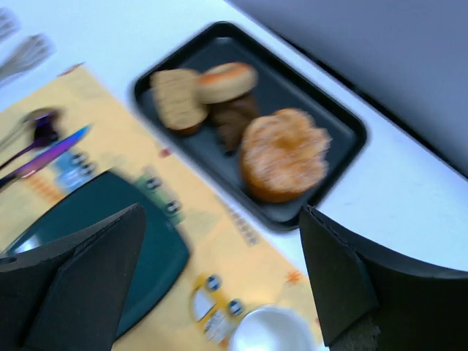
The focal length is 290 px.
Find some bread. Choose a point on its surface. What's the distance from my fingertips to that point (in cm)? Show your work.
Where the fingertips would meet: pixel (222, 211), depth ~ 14.9 cm
Bread: pixel (283, 149), depth ~ 37.9 cm
Ahead = object depth - fingertip depth = 37.9 - 14.9 = 23.0 cm
Right of the fingertips ~ 7.1 cm
Down from the fingertips ~ -5.7 cm
Total distance = sqrt(ahead**2 + right**2 + down**2) = sqrt(23.0**2 + 7.1**2 + (-5.7)**2) = 24.7 cm
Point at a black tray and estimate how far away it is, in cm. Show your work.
Location: (281, 88)
Edge pixels: (173, 53), (330, 187)
Size in pixels = sqrt((330 - 173)**2 + (187 - 53)**2) = 206 px
True size ~ 33.9 cm
Depth = focal length * true size / size in pixels = 290 * 33.9 / 206 = 47.7 cm
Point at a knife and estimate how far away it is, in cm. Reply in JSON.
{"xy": [47, 156], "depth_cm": 41.8}
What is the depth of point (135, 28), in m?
0.52
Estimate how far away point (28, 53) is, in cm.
45.2
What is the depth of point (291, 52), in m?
0.53
